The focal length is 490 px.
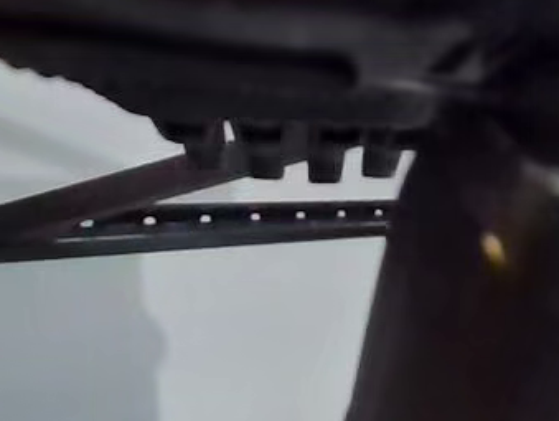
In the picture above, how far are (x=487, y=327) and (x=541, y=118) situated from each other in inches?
0.88

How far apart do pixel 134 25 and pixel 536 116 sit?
0.133 feet

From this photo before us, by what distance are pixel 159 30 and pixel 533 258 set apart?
1.59 inches

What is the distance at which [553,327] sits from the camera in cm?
4.4

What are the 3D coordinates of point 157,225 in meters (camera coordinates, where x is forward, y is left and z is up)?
(0.486, 0.118, -0.015)

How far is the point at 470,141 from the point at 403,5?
0.060ft

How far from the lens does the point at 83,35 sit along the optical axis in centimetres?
4.8

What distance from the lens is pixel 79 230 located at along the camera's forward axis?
460 millimetres

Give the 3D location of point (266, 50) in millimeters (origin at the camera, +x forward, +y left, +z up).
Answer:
(47, 1, 15)

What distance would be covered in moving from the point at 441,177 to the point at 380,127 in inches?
0.50

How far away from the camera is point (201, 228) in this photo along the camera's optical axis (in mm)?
502

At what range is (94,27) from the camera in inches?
1.83

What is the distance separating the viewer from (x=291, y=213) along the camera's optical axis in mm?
559

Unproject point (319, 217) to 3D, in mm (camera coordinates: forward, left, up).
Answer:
(579, -47, -9)

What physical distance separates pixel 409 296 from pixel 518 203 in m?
0.016

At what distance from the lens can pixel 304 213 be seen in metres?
0.568

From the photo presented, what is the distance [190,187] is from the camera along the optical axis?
14.55 inches

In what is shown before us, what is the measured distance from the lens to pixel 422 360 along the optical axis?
0.054 m
